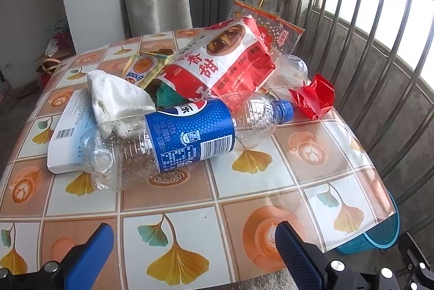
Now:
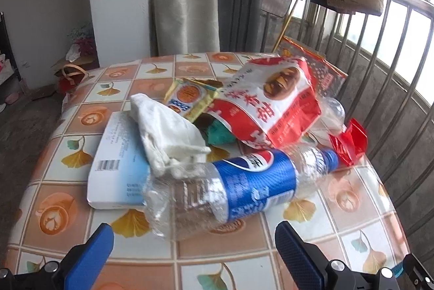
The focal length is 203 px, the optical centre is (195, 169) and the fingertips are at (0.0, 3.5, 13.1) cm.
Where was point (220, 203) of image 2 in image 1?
[152, 151]
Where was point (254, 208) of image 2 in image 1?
[186, 153]
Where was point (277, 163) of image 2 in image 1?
[209, 108]
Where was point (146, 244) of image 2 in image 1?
[95, 200]
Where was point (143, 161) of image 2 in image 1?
[94, 125]
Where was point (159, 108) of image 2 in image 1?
[111, 79]
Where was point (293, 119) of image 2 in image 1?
[243, 74]
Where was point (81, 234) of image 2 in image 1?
[44, 197]
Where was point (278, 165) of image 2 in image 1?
[210, 110]
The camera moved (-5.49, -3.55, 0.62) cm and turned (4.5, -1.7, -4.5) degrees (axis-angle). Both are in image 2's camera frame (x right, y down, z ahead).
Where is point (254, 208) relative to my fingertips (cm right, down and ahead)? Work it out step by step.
Same point in image 1: (186, 153)
Lens distortion: small
Without the rotation = (186, 153) rotated by (-4.5, 1.7, 4.5) degrees = (193, 169)
Shift in x = 193 - 254 = -61 px
Pixels from centre = 193 - 195 = -2 px
Depth = (focal length * move right - pixels from centre * move ahead) / shift = (203 * (-5.49) - (-2) * 0.62) / (-61) = (-1114.47 - (-1.24)) / (-61) = -1113.23 / (-61) = 18.2 cm
Right of the camera: about 5.6 cm
Down from the camera: about 3.6 cm
From the fingertips = (right, down, depth) - fingertips = (5.6, 3.6, 18.2) - (0.0, 3.5, 13.1) = (5.6, 0.1, 5.1) cm
Is that point where the fingertips would close? no
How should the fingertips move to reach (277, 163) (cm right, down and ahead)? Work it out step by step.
Same point in image 1: (209, 108)
Lens distortion: too large to triangulate
Depth: about 18.3 cm
Right of the camera: about 7.9 cm
Down from the camera: about -0.6 cm
From the fingertips = (right, down, depth) - fingertips = (7.9, -0.6, 18.3) - (0.0, 3.5, 13.1) = (7.9, -4.1, 5.2) cm
Is that point where the fingertips would close? no
